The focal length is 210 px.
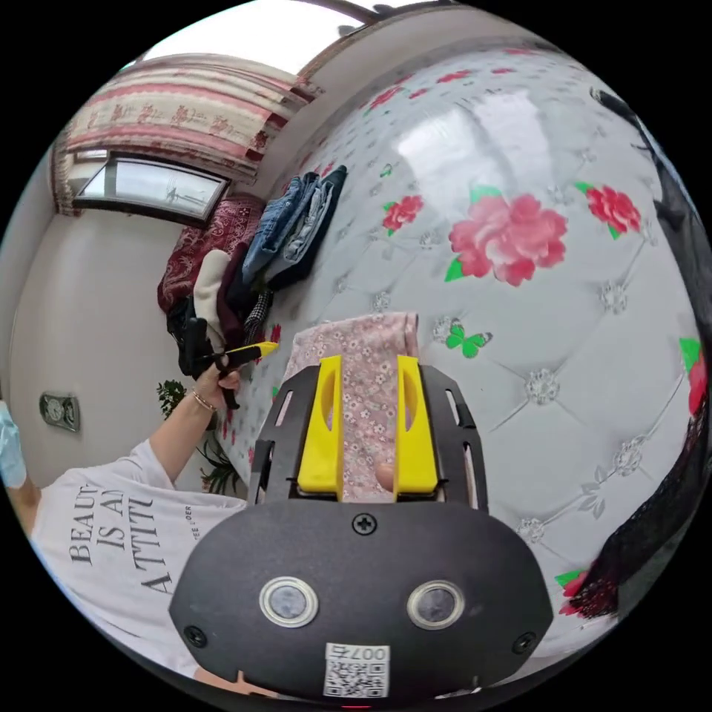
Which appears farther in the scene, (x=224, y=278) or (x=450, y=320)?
(x=224, y=278)

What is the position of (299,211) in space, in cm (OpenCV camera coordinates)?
(-14.1, -38.3, 43.9)

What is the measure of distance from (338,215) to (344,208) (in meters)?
0.025

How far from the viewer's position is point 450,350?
0.748ft

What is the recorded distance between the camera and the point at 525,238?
0.167m

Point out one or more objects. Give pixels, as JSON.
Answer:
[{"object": "pants", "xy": [363, 348]}]

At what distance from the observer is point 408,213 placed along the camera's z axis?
0.299 m

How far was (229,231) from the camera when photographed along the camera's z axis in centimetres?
125.1

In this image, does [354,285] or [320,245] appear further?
[320,245]

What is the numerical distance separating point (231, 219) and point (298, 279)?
1392 mm

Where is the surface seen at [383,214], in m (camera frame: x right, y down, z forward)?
(0.056, -0.286, 0.343)

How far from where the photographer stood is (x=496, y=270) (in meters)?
0.194

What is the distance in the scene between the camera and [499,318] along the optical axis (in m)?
0.190

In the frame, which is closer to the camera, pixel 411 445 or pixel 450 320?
pixel 411 445

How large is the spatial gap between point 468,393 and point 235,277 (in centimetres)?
83.2

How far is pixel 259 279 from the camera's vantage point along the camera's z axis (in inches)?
22.85

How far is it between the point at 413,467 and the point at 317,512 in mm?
34

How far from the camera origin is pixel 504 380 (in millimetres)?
180
